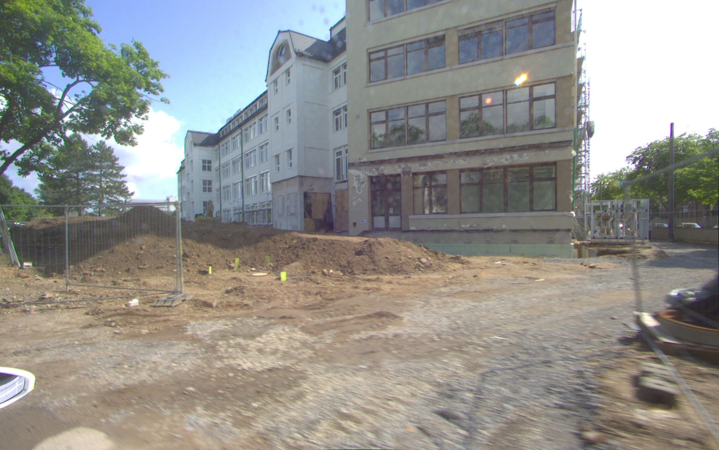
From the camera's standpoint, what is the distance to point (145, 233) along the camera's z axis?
13.2 meters

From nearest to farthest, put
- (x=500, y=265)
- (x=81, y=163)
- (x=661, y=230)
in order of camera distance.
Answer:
1. (x=500, y=265)
2. (x=661, y=230)
3. (x=81, y=163)

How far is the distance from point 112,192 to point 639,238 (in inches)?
2856

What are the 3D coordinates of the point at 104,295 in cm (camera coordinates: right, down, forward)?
(-584, 139, 840)

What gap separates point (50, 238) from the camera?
1691cm

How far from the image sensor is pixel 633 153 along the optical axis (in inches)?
1893

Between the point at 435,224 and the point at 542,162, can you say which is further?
the point at 435,224

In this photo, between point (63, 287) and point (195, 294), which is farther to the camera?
point (63, 287)

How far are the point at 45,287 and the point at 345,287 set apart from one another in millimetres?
7461

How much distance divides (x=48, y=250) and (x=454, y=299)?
17537 mm

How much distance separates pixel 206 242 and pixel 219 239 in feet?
1.62

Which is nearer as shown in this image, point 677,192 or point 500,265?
point 500,265

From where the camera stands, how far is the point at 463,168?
21.6 m

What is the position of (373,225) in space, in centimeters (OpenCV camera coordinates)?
(91, -43, 2457)

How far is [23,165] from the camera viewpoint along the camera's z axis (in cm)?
1673

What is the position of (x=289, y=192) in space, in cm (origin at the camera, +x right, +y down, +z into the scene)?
(-710, -377, 3722)

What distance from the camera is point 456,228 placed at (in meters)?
21.9

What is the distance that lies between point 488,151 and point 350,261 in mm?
12681

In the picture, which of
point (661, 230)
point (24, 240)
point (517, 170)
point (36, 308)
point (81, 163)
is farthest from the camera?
point (81, 163)

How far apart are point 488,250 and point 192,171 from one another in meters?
67.5

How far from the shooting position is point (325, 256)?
12.8 metres

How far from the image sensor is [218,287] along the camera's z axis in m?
8.58

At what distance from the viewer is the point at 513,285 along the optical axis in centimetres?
960
